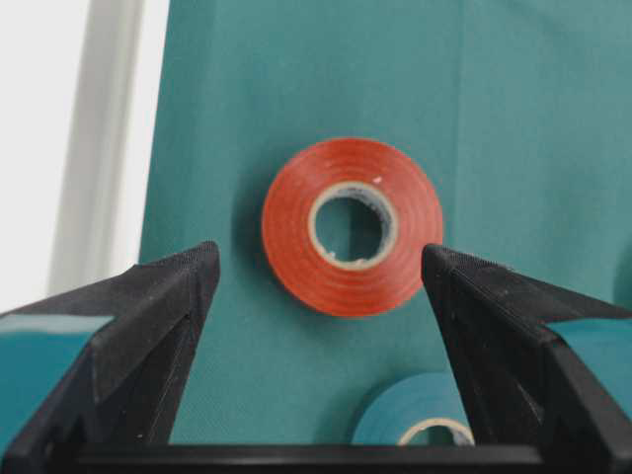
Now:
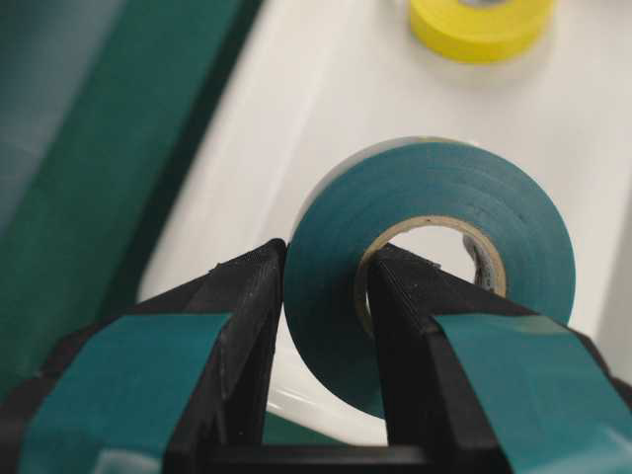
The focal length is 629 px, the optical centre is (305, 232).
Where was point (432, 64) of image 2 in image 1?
out of view
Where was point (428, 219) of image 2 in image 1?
moved
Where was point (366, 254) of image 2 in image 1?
moved
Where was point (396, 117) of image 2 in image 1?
out of view
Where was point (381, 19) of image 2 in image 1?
out of view
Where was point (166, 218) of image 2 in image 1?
out of view
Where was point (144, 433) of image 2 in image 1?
on the gripper
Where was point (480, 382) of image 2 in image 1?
on the gripper
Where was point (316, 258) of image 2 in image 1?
moved
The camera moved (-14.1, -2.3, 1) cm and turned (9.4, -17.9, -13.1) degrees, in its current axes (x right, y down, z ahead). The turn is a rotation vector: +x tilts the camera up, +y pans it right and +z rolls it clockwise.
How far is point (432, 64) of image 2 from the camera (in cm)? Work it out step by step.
Same point in image 1: out of view, so can't triangulate
Depth by eye ≈ 31.5 cm
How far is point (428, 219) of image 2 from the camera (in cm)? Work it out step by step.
Same point in image 1: it moved, so can't triangulate
Depth by eye ≈ 13.6 cm
